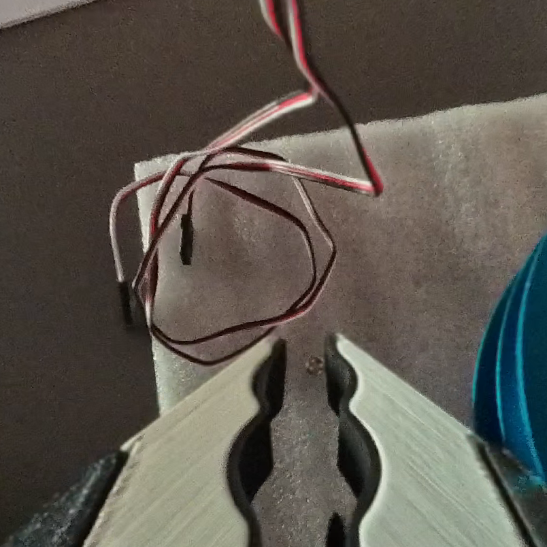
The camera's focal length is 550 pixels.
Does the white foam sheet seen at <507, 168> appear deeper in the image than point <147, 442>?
Yes

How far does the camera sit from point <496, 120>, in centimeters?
Looks like 20.7 cm.

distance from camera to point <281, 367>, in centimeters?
12.5 cm.

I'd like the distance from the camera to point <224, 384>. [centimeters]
Around 11.0 cm.

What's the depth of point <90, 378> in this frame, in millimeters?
Estimated at 176 mm.

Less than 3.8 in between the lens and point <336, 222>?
No

